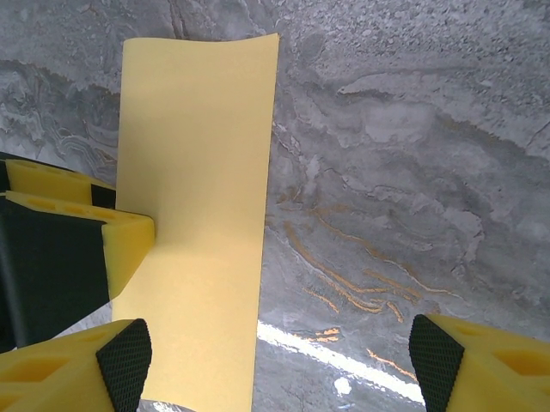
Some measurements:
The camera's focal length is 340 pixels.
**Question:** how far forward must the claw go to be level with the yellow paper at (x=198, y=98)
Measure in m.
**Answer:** 0.111 m.

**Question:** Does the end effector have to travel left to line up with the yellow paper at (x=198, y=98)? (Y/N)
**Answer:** Y.

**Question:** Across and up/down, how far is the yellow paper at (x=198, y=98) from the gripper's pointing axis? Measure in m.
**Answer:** 0.041 m left / 0.049 m up.

